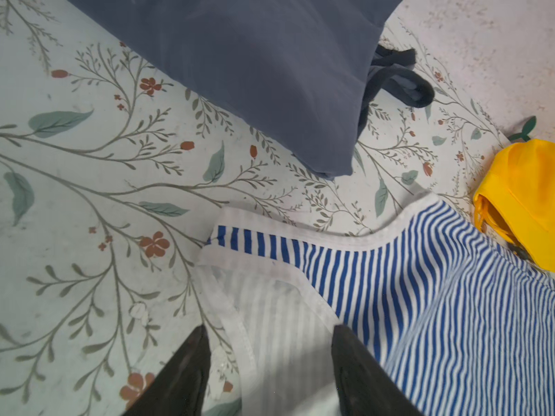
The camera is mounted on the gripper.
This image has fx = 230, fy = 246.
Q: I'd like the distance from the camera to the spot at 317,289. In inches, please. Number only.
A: 6.9
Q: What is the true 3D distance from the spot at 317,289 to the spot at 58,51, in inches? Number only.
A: 9.0
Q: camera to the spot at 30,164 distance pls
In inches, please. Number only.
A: 5.2
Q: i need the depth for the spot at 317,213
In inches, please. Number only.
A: 7.5
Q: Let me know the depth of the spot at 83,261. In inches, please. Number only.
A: 5.2
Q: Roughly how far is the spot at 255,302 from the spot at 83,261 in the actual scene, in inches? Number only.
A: 4.0
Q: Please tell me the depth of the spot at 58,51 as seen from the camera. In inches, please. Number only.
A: 5.8
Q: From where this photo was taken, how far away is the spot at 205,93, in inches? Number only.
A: 6.7
